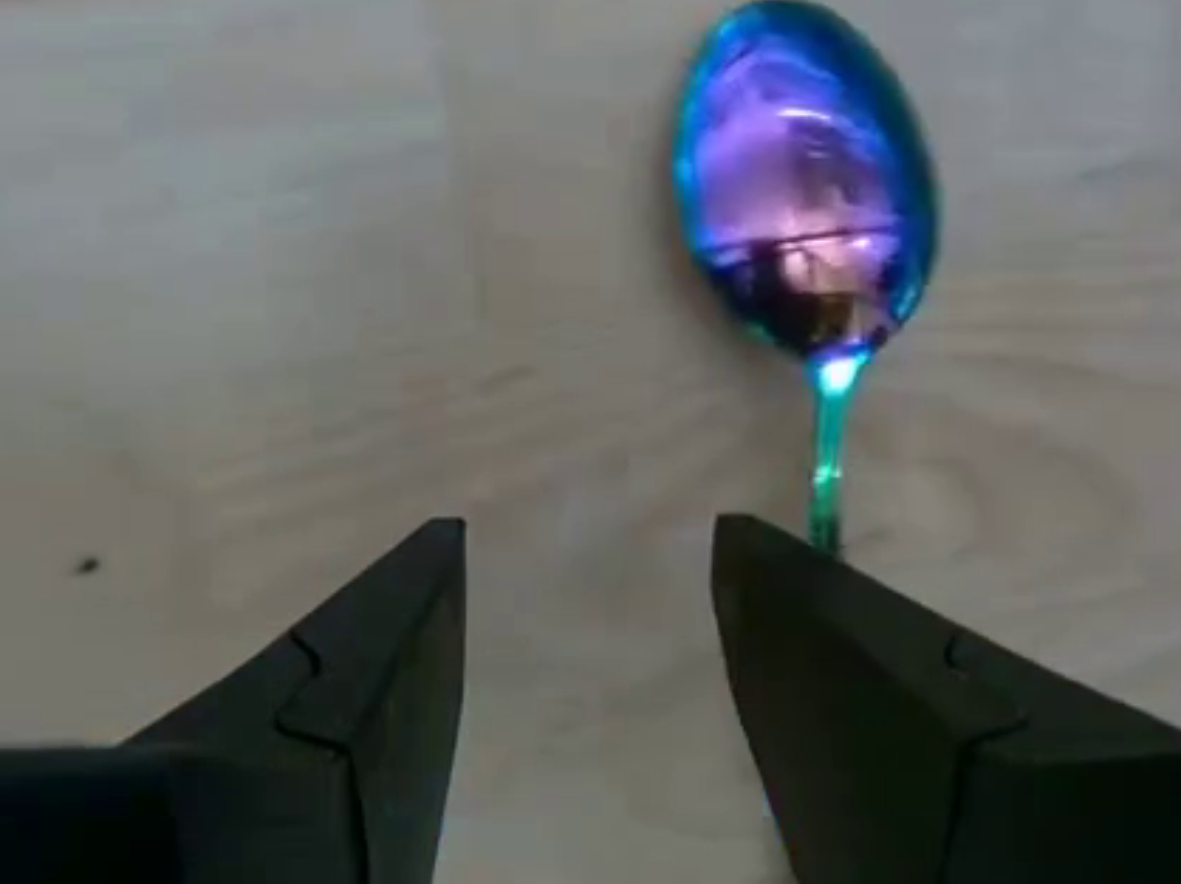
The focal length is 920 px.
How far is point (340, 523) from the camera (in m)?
0.11
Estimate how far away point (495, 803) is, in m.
0.12
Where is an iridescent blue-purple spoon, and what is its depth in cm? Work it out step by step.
Pixel: (806, 179)
Opposite edges: (728, 305), (937, 219)
Apparent span = √((937 − 728)² + (305 − 219)²) = 226 px
Physical span ≈ 2.6 cm
Distance from the camera = focal length × physical span / apparent span = 920 × 2.6 / 226 = 10.6 cm
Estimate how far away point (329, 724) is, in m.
0.06
